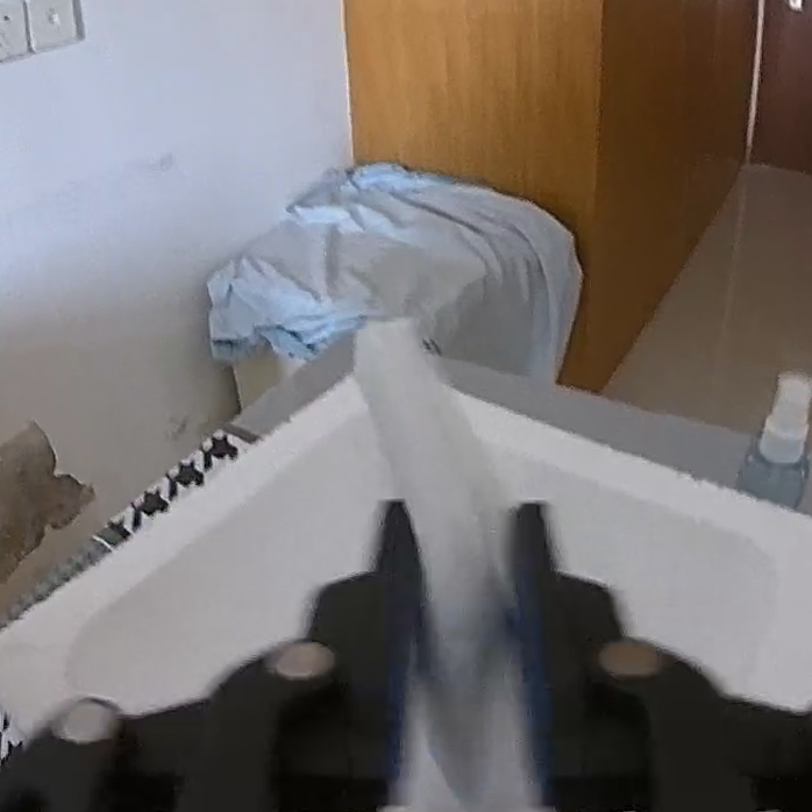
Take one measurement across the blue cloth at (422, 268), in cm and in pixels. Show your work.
True size ≈ 66.6 cm
Edge pixels: (237, 258), (580, 278)
Size in pixels = √((580 - 237)² + (278 - 258)²) = 344 px
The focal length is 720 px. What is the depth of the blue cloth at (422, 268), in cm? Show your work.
Depth = focal length · true size / size in pixels = 720 · 66.6 / 344 = 139.4 cm
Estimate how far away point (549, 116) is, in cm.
133.7
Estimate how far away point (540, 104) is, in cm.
133.5
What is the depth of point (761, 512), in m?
0.189
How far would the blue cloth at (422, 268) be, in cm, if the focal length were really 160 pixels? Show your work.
Depth = focal length · true size / size in pixels = 160 · 66.6 / 344 = 31.0 cm
